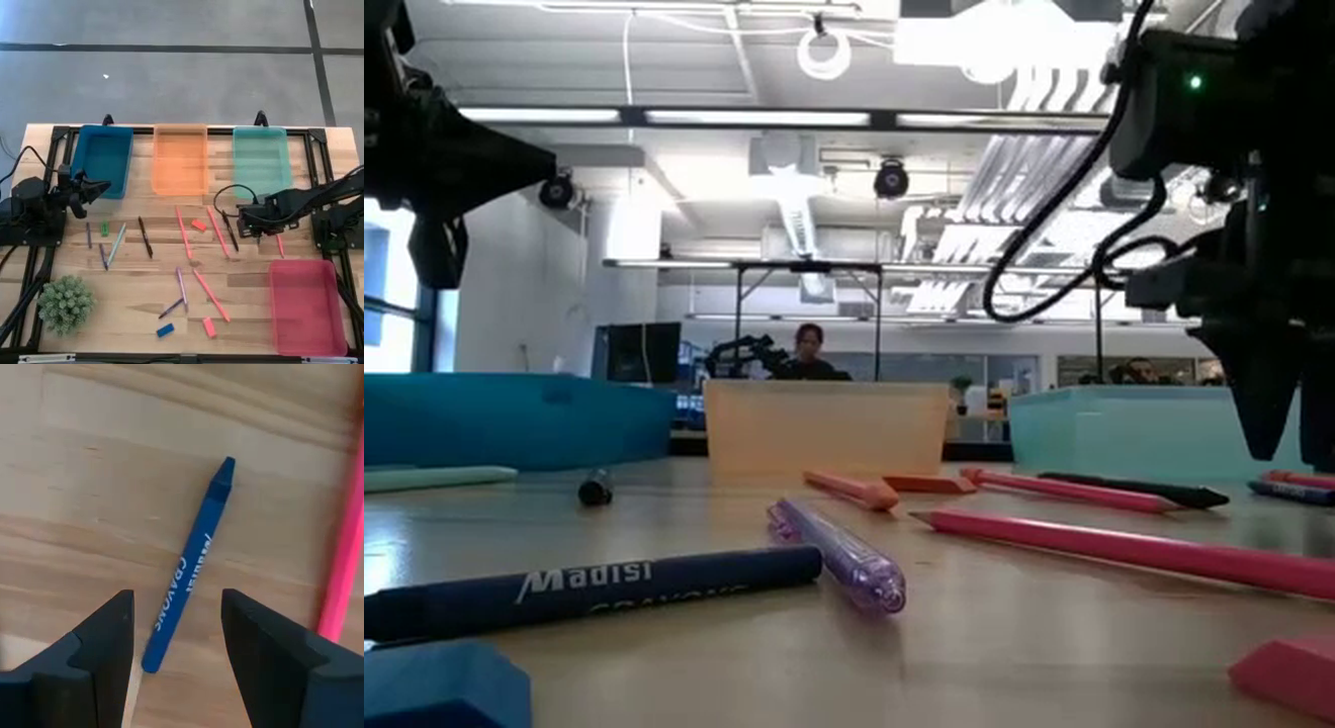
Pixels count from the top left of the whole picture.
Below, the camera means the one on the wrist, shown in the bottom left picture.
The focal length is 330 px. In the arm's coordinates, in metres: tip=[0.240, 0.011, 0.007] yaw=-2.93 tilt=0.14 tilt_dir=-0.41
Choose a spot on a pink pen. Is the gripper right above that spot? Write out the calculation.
Pink pen: at (354, 506)
Spot straight below the gripper: (183, 584)
Error right in the picture: about 0.059 m
Error up in the picture: about 0.030 m
Picture right, in the arm's axes = (cos(yaw), sin(yaw)) = (cos(-2.93), sin(-2.93)) = (-0.978, -0.210)
Picture up, in the arm's axes = (-sin(yaw), cos(yaw)) = (0.210, -0.978)
Move = error right * picture right + error up * picture up = 0.059 * (-0.978, -0.210) + 0.030 * (0.210, -0.978) = (-0.051, -0.042) m
Goal = tip + move = (0.240, 0.011) + (-0.051, -0.042) = (0.189, -0.031) m
Length of the move = sqrt((-0.051)^2 + (-0.042)^2) = 0.066 m
Lined up (within 0.02 m)? 0.066 >= 0.02, so no
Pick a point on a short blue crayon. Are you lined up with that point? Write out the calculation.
Short blue crayon: at (190, 572)
Spot straight below the gripper: (183, 584)
Error right in the picture: about 0.002 m
Error up in the picture: about 0.005 m
Picture right, in the arm's axes = (cos(yaw), sin(yaw)) = (cos(-2.93), sin(-2.93)) = (-0.978, -0.210)
Picture up, in the arm's axes = (-sin(yaw), cos(yaw)) = (0.210, -0.978)
Move = error right * picture right + error up * picture up = 0.002 * (-0.978, -0.210) + 0.005 * (0.210, -0.978) = (-0.001, -0.005) m
Goal = tip + move = (0.240, 0.011) + (-0.001, -0.005) = (0.239, 0.006) m
Length of the move = sqrt((-0.001)^2 + (-0.005)^2) = 0.005 m
Lined up (within 0.02 m)? 0.005 < 0.02, so yes
